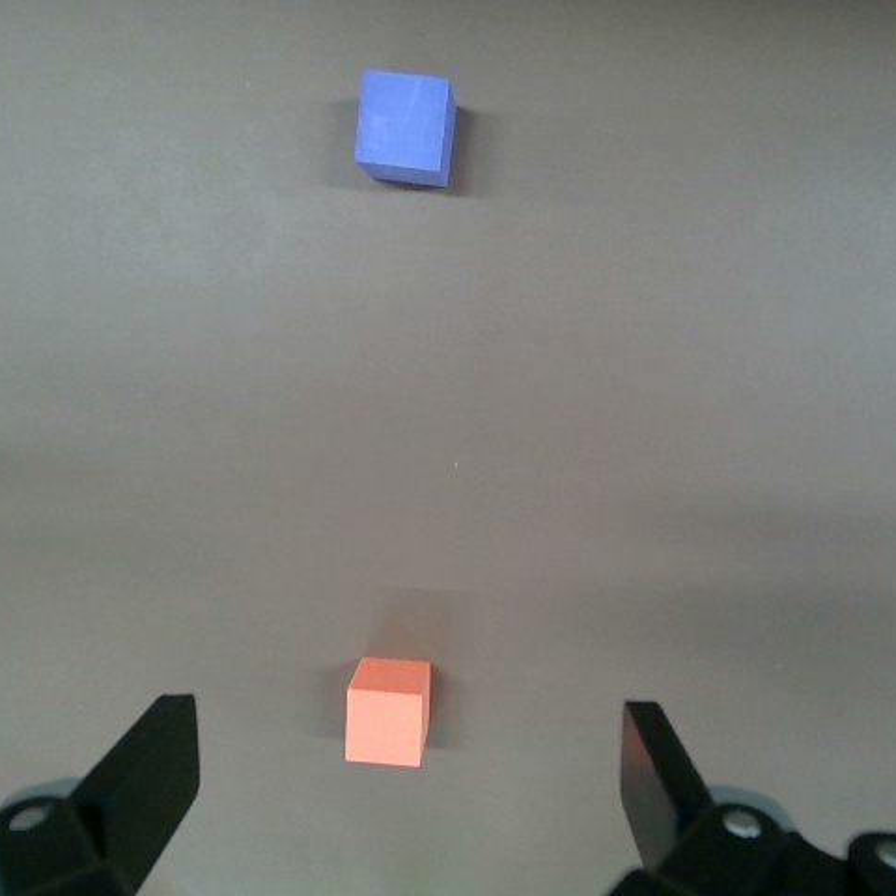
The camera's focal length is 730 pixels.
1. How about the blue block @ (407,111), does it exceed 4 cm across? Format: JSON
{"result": true}
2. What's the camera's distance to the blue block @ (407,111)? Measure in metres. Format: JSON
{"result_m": 0.488}
